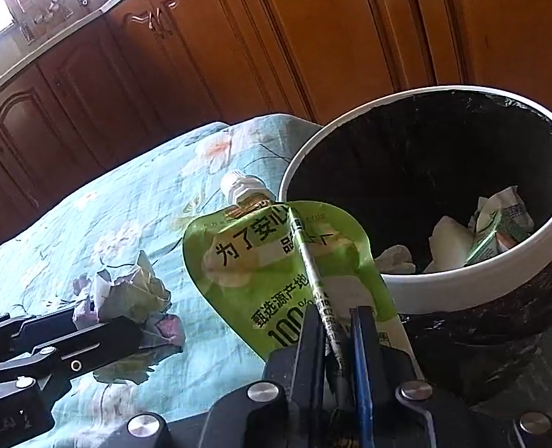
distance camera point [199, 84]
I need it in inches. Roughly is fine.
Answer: 50
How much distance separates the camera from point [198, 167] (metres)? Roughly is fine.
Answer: 0.41
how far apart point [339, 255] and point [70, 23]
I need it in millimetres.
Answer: 2073
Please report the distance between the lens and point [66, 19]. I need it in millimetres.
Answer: 1559
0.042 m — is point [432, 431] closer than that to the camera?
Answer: nope
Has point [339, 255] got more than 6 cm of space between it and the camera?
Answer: yep
